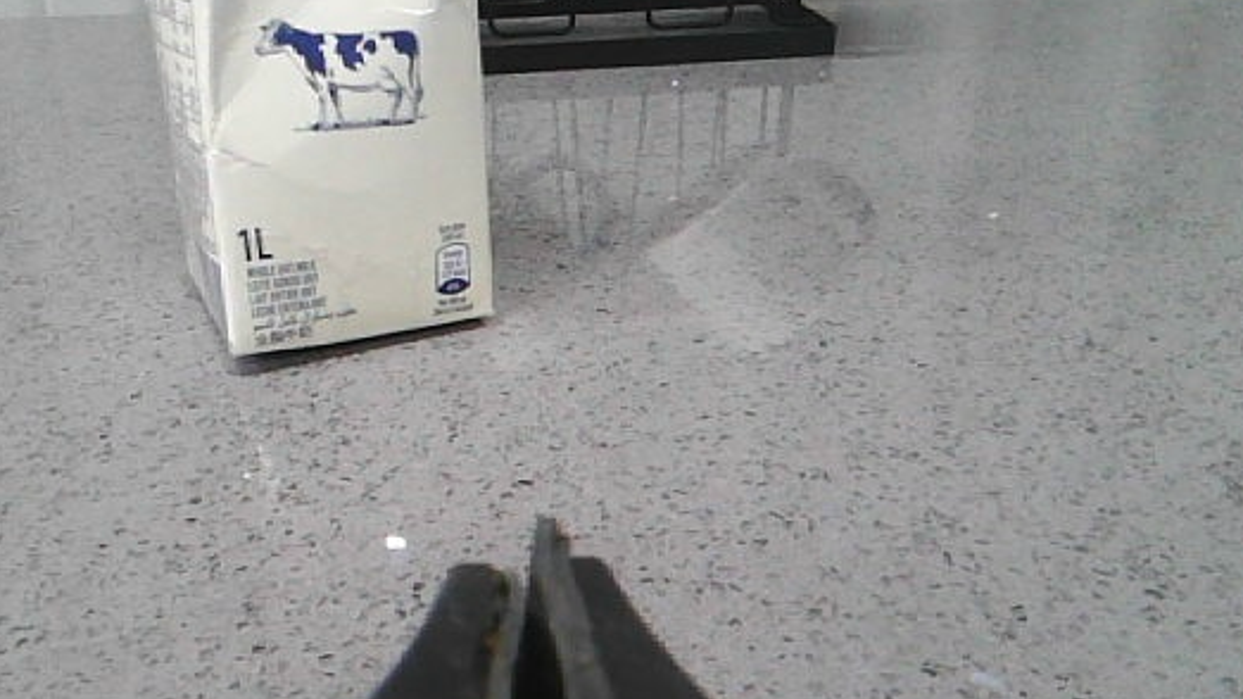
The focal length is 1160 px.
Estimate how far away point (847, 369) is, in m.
0.304
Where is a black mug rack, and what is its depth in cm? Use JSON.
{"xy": [661, 17], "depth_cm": 67.4}
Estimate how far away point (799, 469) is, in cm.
26.3
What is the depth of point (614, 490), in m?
0.258
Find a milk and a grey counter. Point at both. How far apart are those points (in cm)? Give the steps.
Milk: at (314, 108), depth ≈ 28.4 cm
Grey counter: at (947, 448), depth ≈ 26.9 cm
Offset across the image ≈ 16.9 cm
Depth offset = 28.4 - 26.9 = 1.5 cm
Straight-line distance = √(offset across the image² + depth offset²) = √(16.9² + 1.5²) = 17.0 cm
